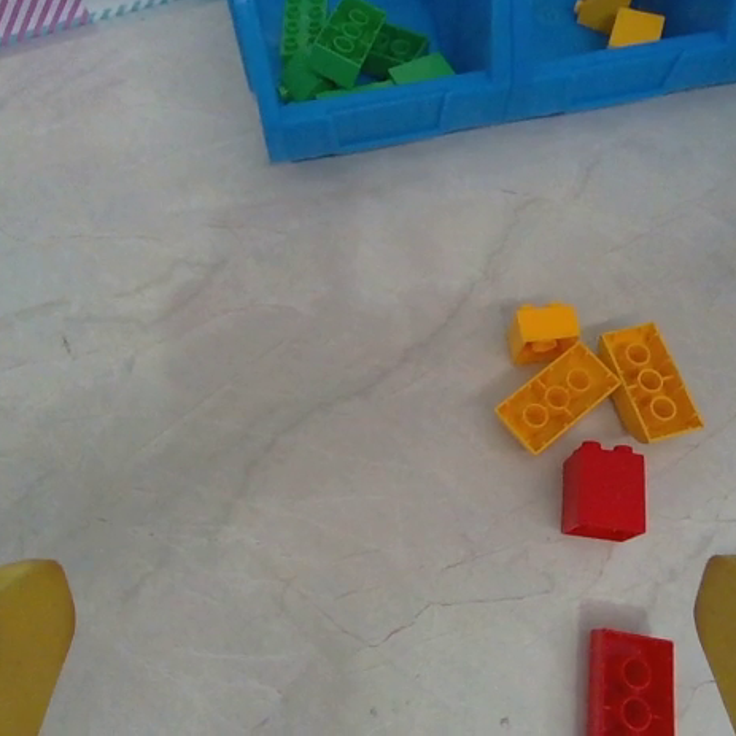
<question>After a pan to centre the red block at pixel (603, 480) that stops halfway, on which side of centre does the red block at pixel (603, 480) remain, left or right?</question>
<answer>right</answer>
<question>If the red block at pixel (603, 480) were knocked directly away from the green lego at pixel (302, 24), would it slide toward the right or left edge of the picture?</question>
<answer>right</answer>
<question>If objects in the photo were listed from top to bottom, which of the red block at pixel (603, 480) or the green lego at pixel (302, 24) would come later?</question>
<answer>the red block</answer>
